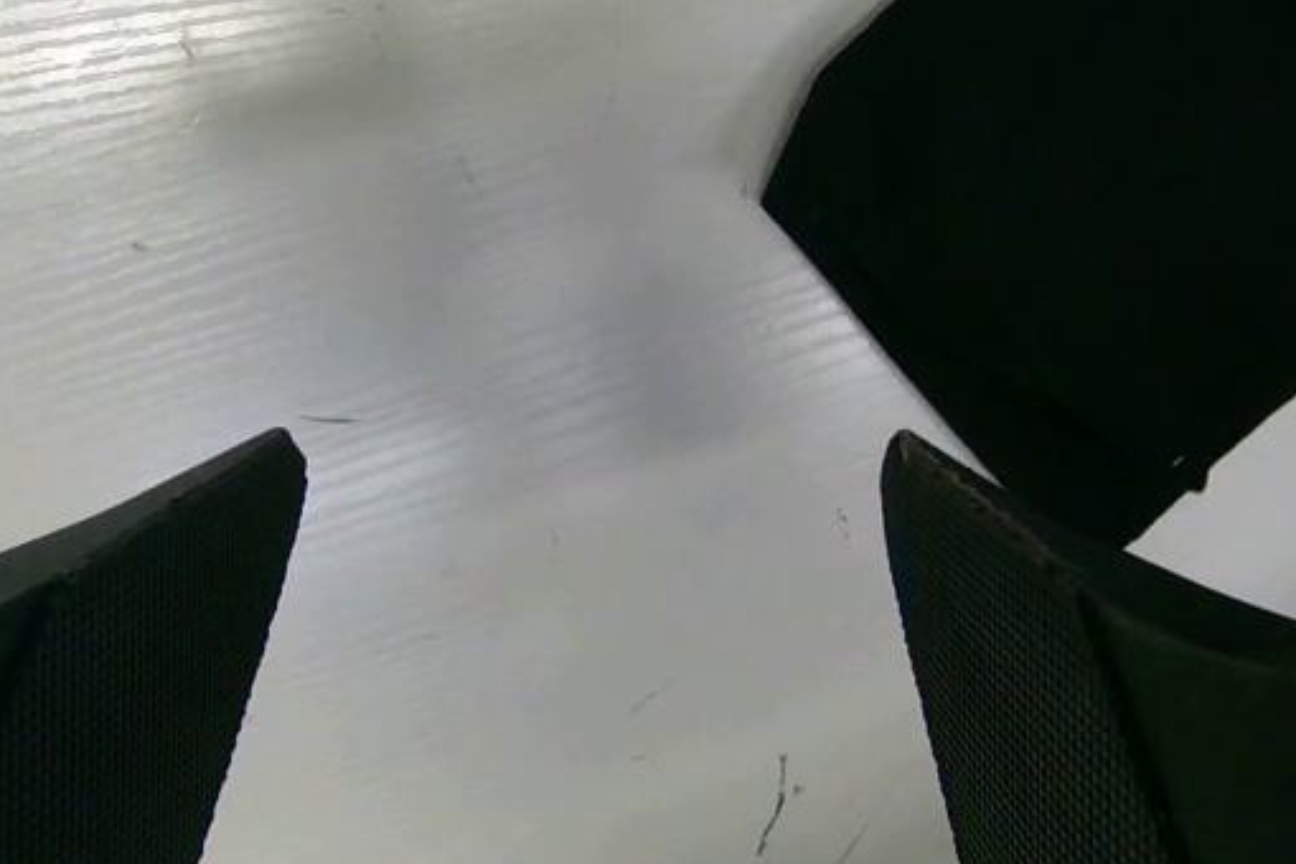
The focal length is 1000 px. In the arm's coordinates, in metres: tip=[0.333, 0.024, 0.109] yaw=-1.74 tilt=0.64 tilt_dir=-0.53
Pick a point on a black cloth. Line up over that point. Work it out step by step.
Black cloth: pixel (1114, 179)
Where the gripper would land: (500, 289)
Error right in the image ~ 0.164 m
Error up in the image ~ 0.022 m
Image right, in the arm's axes = (cos(yaw), sin(yaw)) = (cos(-1.74), sin(-1.74)) = (-0.168, -0.986)
Image up, in the arm's axes = (-sin(yaw), cos(yaw)) = (0.986, -0.168)
Move = error right * image right + error up * image up = 0.164 * (-0.168, -0.986) + 0.022 * (0.986, -0.168) = (-0.006, -0.165) m
Goal = tip + move = (0.333, 0.024) + (-0.006, -0.165) = (0.327, -0.141) m
Length of the move = sqrt((-0.006)**2 + (-0.165)**2) = 0.165 m
Lined up before moving (within 0.02 m)? 0.165 >= 0.02, so no
